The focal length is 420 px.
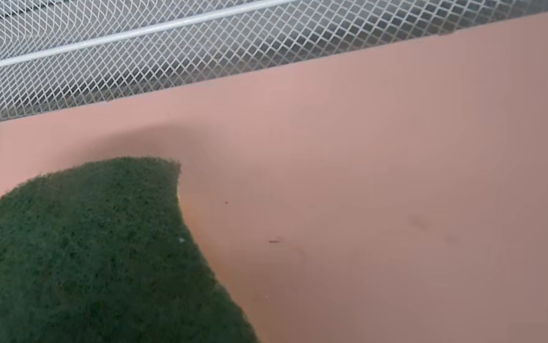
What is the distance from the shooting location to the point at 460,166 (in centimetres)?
15.9

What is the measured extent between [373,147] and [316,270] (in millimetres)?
51

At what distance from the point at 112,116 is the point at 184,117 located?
38 millimetres

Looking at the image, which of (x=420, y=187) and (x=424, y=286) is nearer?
(x=424, y=286)

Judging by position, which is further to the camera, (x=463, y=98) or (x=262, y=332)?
(x=463, y=98)

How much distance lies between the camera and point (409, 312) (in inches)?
5.07

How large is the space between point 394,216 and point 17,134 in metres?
0.170

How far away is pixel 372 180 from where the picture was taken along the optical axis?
0.516 feet

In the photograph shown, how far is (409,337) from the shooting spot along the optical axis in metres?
0.124

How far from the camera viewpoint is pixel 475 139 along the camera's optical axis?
0.543 feet

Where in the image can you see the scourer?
[102, 309]

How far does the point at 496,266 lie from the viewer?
0.449ft

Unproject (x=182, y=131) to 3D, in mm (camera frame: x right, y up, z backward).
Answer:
(-40, 16, -179)

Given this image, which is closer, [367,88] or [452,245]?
[452,245]

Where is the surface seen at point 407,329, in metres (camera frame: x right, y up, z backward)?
(0.031, -0.038, -0.126)

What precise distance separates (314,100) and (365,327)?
88 mm

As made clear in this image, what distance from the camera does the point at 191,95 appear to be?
19.3 cm

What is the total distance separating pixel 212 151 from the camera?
6.69 inches
